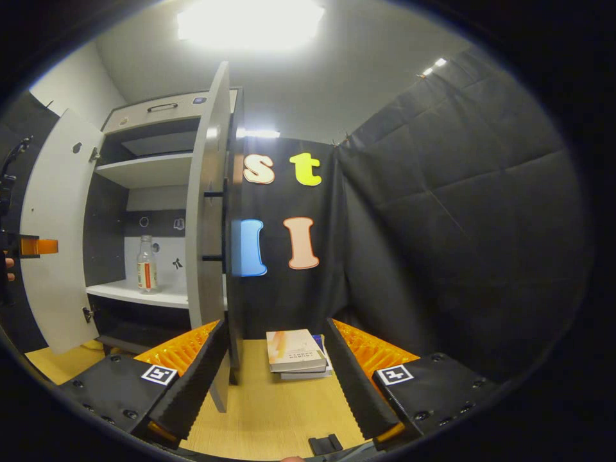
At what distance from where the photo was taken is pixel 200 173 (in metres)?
0.233

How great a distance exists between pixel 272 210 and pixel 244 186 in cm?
21.5

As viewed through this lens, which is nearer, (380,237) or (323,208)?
(380,237)

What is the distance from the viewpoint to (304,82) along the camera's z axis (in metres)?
1.504

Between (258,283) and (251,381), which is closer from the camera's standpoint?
(251,381)

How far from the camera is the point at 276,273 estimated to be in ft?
3.325

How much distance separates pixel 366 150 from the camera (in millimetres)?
1054

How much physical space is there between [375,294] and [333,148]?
43.62 inches

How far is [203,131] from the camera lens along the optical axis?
239 millimetres

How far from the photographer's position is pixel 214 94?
0.253m

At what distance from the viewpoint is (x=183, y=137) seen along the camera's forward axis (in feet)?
1.951

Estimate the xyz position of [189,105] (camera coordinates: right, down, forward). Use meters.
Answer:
(-0.364, -0.481, 0.470)

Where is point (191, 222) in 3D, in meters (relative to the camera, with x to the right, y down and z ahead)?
(-0.143, -0.013, 0.225)

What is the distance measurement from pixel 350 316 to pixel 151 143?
54.25 inches

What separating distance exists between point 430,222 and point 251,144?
3.603 ft

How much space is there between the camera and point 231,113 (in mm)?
495

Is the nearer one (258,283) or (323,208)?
(258,283)

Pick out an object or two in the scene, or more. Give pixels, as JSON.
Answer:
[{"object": "bright ceiling light", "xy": [249, 18]}]
